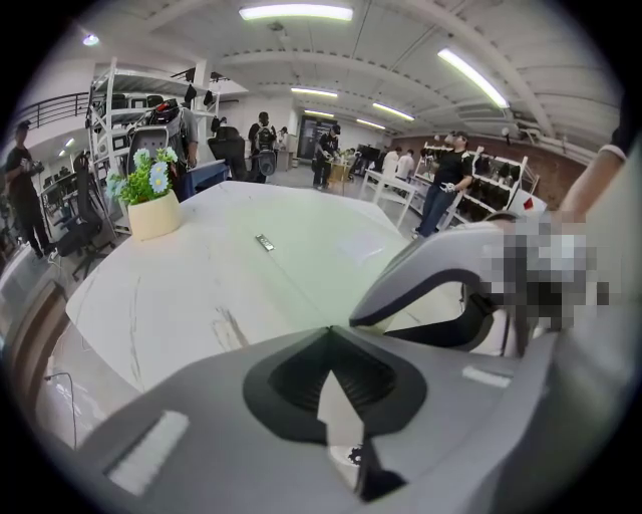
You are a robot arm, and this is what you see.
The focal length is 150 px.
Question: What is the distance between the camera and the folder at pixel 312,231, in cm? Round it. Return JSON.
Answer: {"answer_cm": 35}

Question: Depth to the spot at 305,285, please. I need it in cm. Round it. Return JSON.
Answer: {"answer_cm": 22}

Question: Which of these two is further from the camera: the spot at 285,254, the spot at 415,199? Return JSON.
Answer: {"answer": "spot at 415,199"}

